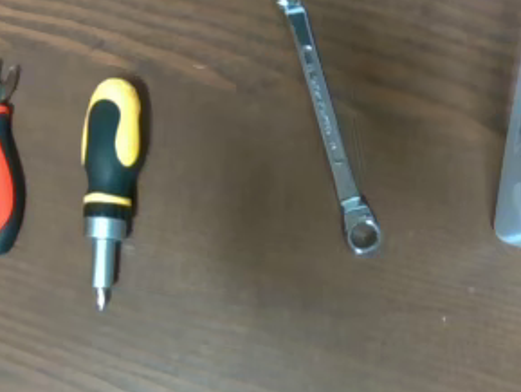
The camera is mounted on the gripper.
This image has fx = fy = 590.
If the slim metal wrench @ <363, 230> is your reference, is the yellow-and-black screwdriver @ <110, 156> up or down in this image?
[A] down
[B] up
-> B
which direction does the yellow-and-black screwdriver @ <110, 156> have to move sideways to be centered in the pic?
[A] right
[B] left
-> A
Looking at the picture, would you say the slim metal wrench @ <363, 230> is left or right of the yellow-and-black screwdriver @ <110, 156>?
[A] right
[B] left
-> A
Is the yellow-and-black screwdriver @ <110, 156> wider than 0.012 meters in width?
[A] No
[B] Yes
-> B
